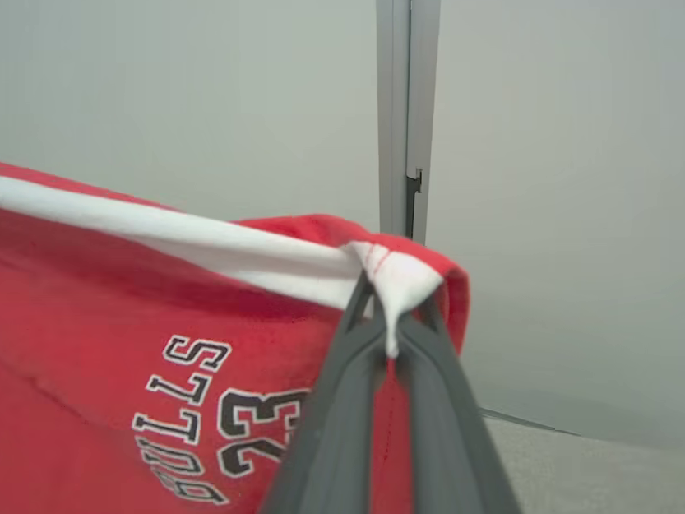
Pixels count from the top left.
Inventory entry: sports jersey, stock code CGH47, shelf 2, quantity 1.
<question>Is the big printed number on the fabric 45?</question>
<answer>No, it's 23.</answer>
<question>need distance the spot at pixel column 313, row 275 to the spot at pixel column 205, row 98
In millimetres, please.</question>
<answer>506 mm.</answer>
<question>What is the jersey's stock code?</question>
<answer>CGH47</answer>
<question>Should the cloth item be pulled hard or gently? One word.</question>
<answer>Gently</answer>
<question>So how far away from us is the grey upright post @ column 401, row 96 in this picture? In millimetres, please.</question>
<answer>481 mm.</answer>
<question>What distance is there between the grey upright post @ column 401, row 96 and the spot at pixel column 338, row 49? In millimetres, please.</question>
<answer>92 mm.</answer>
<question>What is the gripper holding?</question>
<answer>The white-trimmed edge of a red garment.</answer>
